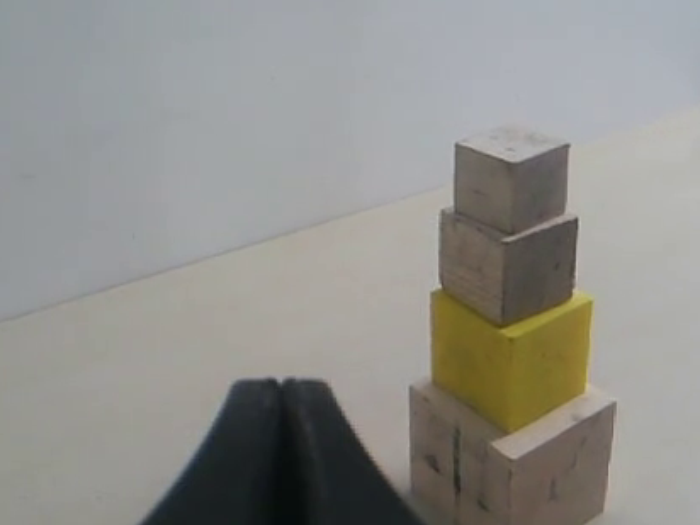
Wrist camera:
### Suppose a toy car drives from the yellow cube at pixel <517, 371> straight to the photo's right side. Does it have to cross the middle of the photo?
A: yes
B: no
B

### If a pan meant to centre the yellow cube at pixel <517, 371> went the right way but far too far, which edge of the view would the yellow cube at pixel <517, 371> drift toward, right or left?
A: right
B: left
B

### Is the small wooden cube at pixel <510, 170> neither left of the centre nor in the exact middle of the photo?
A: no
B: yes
B

